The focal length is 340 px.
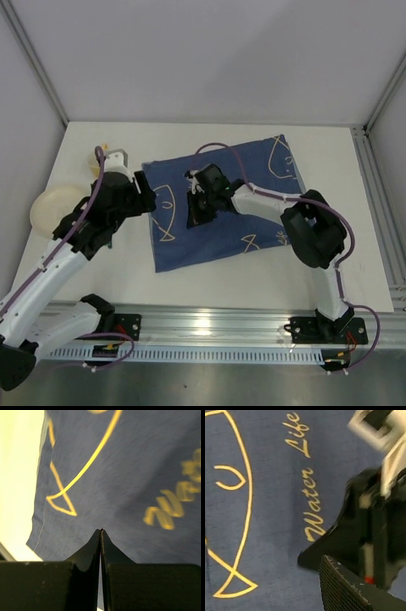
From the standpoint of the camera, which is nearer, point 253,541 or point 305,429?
point 253,541

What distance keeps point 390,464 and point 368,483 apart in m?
0.023

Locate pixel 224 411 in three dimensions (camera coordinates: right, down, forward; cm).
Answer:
(-9.4, -11.5, 38.6)

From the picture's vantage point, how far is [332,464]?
16.97 inches

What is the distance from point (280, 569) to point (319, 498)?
99mm

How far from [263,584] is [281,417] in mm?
201

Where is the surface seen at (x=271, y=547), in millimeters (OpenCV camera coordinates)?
(-39, 41, 376)

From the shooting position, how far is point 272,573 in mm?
369

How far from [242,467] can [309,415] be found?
115mm

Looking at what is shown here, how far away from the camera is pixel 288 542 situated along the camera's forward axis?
0.385m

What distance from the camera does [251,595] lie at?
0.355m

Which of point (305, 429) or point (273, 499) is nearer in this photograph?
point (273, 499)

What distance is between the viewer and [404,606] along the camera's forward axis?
9.6cm

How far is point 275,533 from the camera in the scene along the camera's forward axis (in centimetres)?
38.1

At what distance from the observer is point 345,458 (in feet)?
1.445

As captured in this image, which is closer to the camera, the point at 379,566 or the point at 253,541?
the point at 379,566

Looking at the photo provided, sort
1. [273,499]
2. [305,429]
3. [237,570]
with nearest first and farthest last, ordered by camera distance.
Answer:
1. [237,570]
2. [273,499]
3. [305,429]

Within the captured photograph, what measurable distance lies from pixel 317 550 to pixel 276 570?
0.204 ft

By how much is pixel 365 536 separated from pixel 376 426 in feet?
0.289

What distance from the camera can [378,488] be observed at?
279mm

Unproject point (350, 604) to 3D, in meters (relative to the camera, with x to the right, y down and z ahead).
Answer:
(0.014, 0.029, 0.108)

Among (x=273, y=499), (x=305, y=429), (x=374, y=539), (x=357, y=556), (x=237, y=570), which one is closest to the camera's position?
(x=374, y=539)

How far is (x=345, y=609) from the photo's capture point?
0.113 metres
